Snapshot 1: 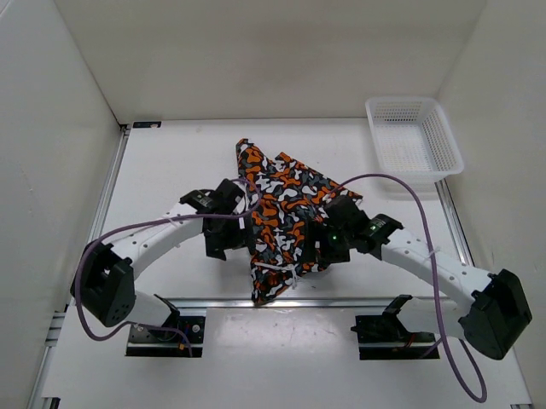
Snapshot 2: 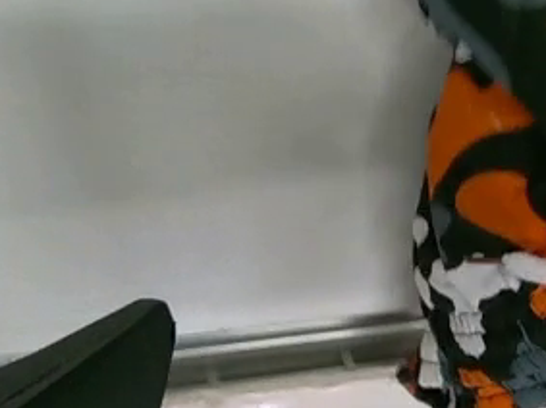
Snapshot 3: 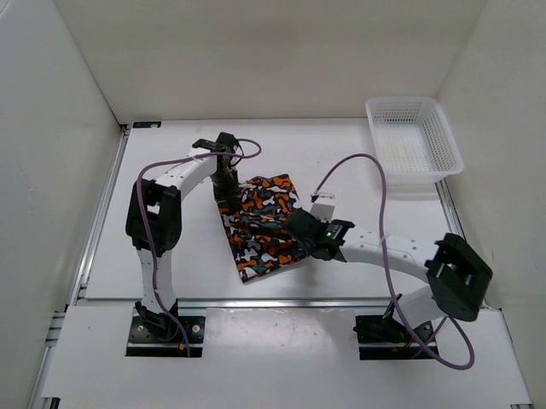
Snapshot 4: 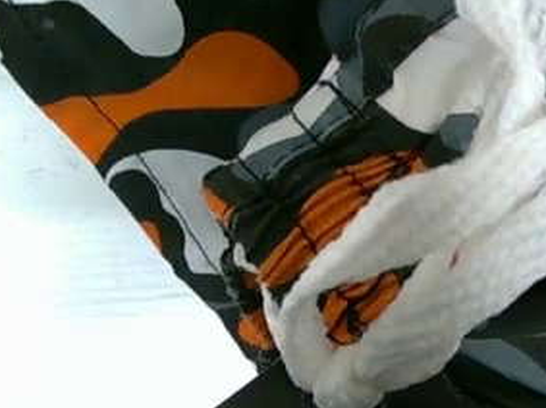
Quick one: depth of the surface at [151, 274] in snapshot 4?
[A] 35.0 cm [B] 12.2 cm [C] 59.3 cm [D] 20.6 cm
D
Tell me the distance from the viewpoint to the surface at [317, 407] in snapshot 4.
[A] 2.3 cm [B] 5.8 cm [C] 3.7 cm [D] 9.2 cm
D
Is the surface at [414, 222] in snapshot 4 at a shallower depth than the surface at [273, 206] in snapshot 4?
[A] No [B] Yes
B
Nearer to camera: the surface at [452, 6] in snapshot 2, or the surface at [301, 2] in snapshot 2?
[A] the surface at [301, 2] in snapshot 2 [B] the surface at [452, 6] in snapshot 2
B
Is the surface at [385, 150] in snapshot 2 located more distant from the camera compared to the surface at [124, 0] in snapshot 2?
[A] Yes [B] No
A
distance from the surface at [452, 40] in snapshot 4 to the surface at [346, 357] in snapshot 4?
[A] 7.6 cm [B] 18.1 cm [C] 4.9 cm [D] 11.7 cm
C
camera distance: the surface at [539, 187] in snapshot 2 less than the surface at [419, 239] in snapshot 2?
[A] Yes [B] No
A
